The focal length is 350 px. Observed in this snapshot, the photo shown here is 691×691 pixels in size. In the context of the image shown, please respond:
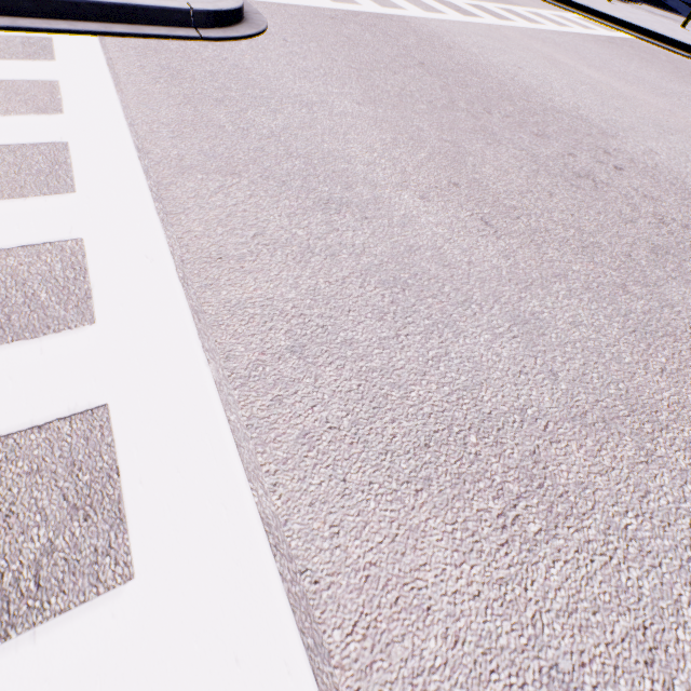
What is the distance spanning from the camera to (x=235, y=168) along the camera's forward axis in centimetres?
327

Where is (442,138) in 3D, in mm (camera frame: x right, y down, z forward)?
(1244, -2663, 4449)

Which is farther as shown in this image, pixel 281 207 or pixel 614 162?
pixel 614 162

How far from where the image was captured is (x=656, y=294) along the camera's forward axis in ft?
10.3

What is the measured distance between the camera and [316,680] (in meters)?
1.29

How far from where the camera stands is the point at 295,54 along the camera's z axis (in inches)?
218

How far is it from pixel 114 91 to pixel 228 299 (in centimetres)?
342

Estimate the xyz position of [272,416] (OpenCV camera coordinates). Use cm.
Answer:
(-39, 38, 187)

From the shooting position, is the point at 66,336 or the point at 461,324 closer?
the point at 66,336

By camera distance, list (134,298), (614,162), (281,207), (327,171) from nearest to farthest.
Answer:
1. (134,298)
2. (281,207)
3. (327,171)
4. (614,162)

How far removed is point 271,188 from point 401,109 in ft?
9.46

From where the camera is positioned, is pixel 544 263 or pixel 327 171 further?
pixel 327 171

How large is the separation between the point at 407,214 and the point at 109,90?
142 inches

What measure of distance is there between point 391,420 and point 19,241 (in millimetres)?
2722

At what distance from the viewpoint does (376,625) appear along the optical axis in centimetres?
141

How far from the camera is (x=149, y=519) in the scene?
1504 mm

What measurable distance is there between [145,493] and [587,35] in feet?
56.0

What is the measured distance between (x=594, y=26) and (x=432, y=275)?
56.7 ft

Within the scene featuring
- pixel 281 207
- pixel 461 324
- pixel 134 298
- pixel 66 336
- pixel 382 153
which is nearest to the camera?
pixel 66 336

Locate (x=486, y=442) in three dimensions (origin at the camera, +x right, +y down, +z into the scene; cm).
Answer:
(81, 55, 198)

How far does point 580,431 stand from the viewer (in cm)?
212

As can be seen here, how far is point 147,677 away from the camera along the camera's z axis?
4.02 ft

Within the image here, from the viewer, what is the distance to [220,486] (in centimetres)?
163
